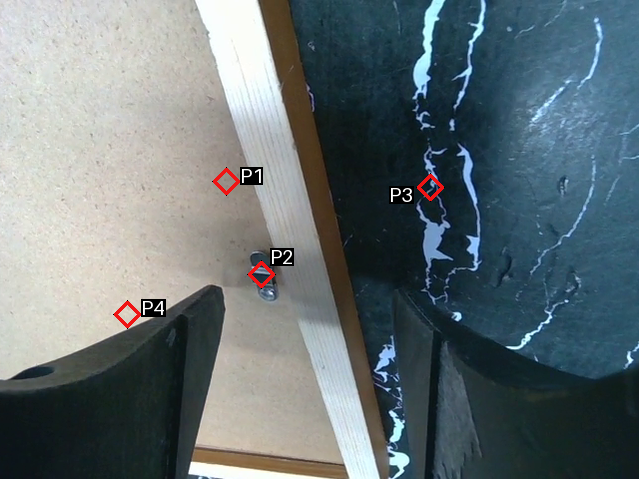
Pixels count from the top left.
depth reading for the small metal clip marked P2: 15.2 centimetres.
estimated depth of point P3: 12.9 centimetres.
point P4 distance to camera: 18.5 centimetres.
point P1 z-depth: 13.6 centimetres.
